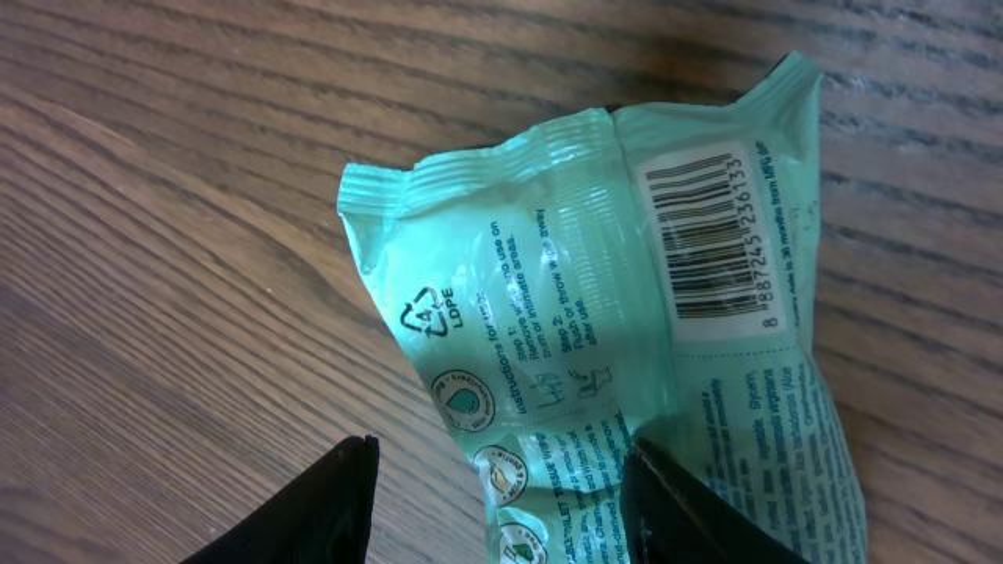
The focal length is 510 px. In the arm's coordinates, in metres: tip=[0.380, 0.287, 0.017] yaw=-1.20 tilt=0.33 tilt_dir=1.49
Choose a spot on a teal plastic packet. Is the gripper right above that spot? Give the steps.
Teal plastic packet: at (586, 253)
Where the gripper would land: (495, 466)
Gap right in the image ≈ 0.014 m
Gap up in the image ≈ 0.042 m
Image right, in the arm's axes = (cos(yaw), sin(yaw)) = (cos(-1.20), sin(-1.20)) = (0.362, -0.932)
Image up, in the arm's axes = (-sin(yaw), cos(yaw)) = (0.932, 0.362)
Move = gap right × image right + gap up × image up = 0.014 × (0.362, -0.932) + 0.042 × (0.932, 0.362) = (0.044, 0.002) m
New position = tip + move = (0.380, 0.287) + (0.044, 0.002) = (0.424, 0.289) m
Length of the move = √(0.044² + 0.002²) = 0.044 m
Lined up (within 0.02 m)? 0.044 ≥ 0.02, so no
